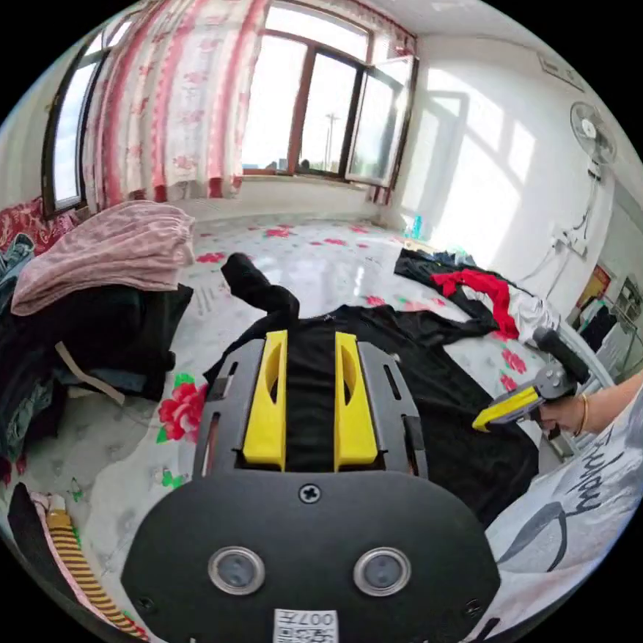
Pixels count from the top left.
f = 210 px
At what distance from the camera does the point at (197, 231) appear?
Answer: It's 1471 mm away.
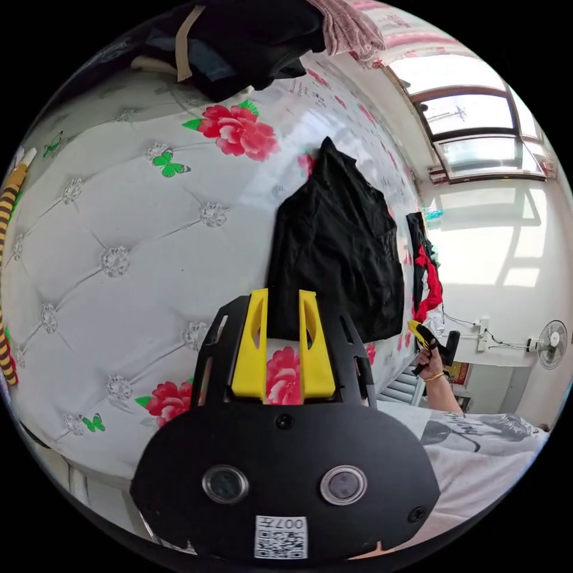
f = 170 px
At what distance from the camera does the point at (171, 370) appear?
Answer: It's 168 mm away.
